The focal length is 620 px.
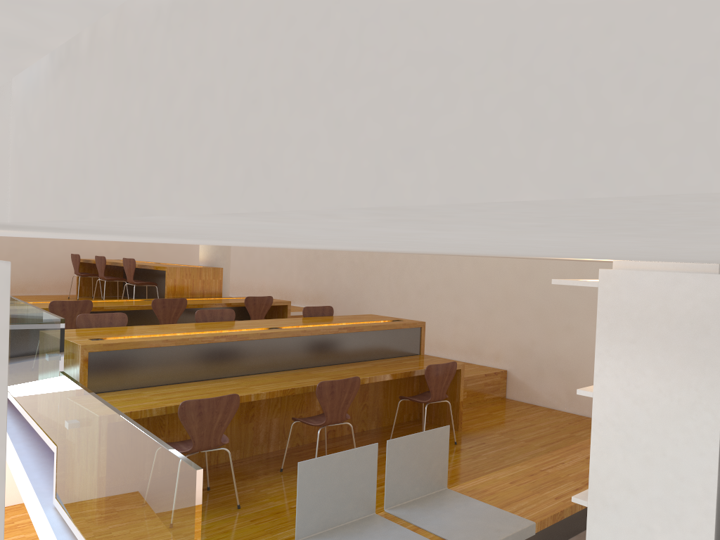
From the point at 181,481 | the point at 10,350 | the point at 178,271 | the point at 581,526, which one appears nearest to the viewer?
the point at 181,481

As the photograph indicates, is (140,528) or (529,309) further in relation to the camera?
(529,309)

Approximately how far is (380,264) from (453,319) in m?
1.42

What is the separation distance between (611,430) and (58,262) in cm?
1006

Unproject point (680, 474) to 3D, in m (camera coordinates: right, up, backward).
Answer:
(0.86, -0.55, -1.67)

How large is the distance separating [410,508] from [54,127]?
9.51ft

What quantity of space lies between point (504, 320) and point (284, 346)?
3.06 metres

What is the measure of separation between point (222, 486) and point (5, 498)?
7.68m

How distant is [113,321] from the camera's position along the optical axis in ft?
15.9

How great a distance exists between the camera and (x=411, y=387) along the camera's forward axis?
229 inches

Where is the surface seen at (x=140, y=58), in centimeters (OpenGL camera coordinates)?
(-10, 9, -27)

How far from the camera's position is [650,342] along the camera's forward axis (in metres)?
1.73

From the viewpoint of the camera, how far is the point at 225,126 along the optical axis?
0.22 m

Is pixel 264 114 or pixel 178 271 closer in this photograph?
pixel 264 114

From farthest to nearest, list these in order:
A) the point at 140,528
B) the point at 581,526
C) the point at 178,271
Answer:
the point at 178,271, the point at 581,526, the point at 140,528

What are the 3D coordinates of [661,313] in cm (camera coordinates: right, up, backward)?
(83, -12, -171)

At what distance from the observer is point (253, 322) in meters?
5.37

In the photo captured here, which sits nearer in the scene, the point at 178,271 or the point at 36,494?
the point at 36,494

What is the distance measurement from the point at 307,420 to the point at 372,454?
155 cm

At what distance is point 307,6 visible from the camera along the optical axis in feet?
0.61

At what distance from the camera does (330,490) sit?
2693 mm

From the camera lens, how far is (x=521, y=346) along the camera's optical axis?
22.4ft

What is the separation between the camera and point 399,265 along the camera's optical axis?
819 centimetres
